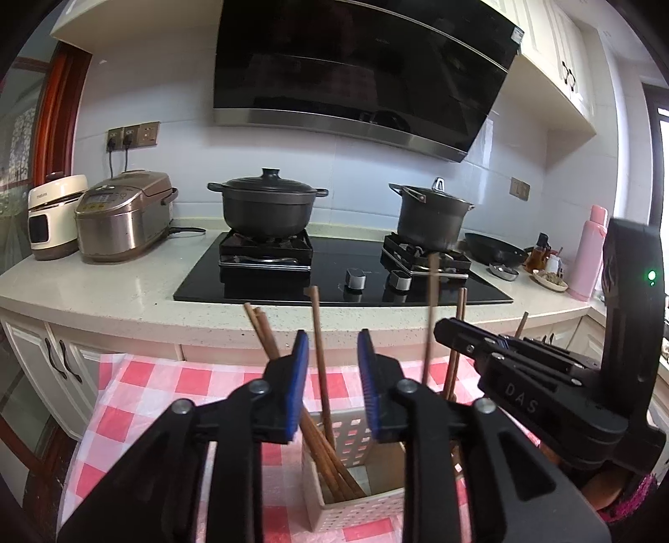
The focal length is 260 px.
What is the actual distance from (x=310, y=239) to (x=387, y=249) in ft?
0.827

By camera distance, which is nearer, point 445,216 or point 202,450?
point 202,450

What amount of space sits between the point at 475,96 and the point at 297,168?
685 millimetres

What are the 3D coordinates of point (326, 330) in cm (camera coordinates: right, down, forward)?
(-1.1, 8.4, 39.1)

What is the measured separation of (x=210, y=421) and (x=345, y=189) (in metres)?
0.918

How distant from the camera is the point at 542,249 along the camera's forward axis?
0.858 metres

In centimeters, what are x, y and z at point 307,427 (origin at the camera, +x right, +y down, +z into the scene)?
(-1.7, 10.0, 14.8)

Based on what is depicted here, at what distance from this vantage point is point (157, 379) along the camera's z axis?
1.096ft

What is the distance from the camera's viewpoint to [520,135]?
932 mm

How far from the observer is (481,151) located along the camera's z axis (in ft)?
3.088

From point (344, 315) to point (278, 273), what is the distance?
0.193 metres

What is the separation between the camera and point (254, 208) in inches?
20.46

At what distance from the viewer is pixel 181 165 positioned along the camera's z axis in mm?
743

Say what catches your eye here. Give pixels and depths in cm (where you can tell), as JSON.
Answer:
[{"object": "red-checked cloth", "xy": [138, 389], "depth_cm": 30.1}, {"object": "white perforated utensil holder", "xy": [356, 512]}, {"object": "lidded casserole", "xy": [268, 205], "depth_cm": 51.9}, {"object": "black hob", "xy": [335, 267], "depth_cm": 62.7}, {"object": "pink flask", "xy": [590, 255]}, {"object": "wok", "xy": [496, 249], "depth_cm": 86.0}]

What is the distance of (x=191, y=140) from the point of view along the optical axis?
2.356ft

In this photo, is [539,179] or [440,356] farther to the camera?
[539,179]

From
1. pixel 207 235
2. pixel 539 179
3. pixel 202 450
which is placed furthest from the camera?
pixel 539 179

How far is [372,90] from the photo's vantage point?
0.627 metres
